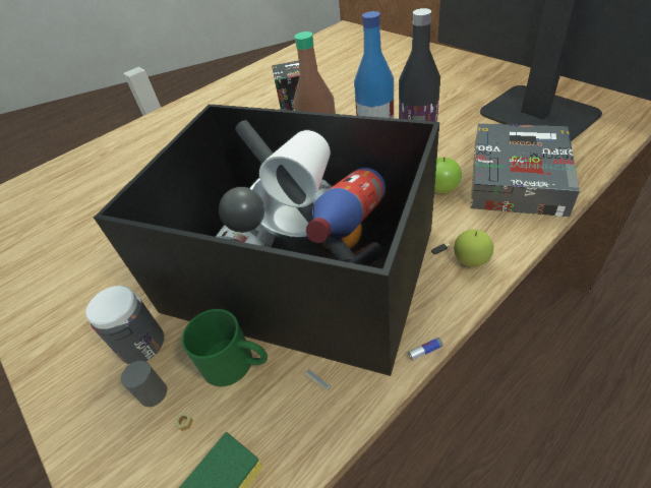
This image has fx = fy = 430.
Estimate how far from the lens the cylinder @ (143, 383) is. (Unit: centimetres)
57.7 centimetres.
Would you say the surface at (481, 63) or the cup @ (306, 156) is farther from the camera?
The surface at (481, 63).
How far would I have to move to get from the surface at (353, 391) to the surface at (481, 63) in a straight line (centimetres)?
101.9 centimetres.
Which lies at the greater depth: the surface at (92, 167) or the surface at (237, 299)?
The surface at (92, 167).
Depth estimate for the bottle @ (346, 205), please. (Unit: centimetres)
58.3 centimetres.
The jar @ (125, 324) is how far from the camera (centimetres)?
60.3 centimetres.
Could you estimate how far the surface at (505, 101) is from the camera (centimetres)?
104.3 centimetres.
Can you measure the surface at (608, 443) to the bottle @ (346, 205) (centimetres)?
106.9 centimetres.
